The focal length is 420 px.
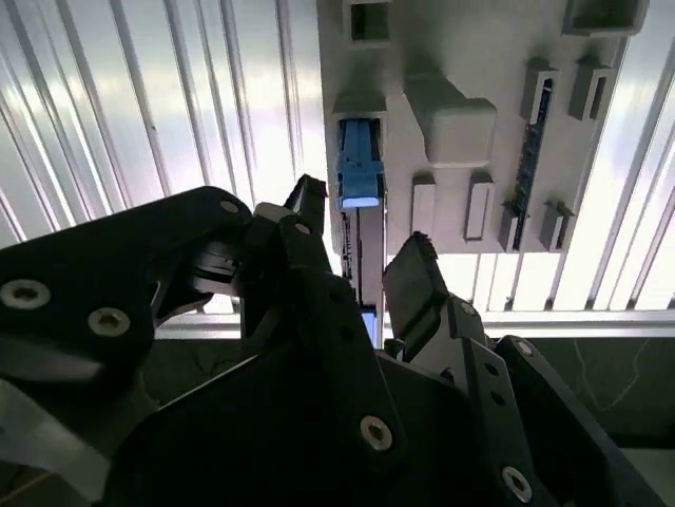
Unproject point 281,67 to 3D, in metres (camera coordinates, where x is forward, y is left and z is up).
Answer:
(0.315, 0.041, 0.139)

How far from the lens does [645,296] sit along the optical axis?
40.7 centimetres

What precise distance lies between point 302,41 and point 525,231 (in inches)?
8.95

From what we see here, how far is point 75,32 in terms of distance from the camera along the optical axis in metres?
0.309

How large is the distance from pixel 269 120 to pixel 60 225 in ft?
0.769

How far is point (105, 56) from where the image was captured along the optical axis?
316mm

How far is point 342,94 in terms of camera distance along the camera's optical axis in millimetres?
315

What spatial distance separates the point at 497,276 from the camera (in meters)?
0.405

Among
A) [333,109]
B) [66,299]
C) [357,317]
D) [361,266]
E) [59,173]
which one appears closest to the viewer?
[66,299]

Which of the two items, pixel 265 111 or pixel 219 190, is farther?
pixel 265 111

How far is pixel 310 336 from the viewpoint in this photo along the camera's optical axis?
0.258ft

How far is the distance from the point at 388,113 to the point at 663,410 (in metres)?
2.052

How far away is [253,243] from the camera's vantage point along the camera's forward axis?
0.103 m

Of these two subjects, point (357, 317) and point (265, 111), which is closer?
point (357, 317)

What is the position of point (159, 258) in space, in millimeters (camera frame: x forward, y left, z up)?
(81, 34, -1)

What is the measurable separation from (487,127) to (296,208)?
0.107m

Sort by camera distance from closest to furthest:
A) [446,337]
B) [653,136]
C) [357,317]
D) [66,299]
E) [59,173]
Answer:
[66,299] < [357,317] < [446,337] < [653,136] < [59,173]

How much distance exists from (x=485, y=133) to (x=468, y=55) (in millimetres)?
143

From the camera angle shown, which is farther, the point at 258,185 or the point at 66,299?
the point at 258,185

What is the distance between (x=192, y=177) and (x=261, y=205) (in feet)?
0.893

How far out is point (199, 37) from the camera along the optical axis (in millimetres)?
307

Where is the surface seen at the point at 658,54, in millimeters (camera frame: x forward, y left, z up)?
(298, -233, 142)

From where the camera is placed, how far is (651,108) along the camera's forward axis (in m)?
0.317
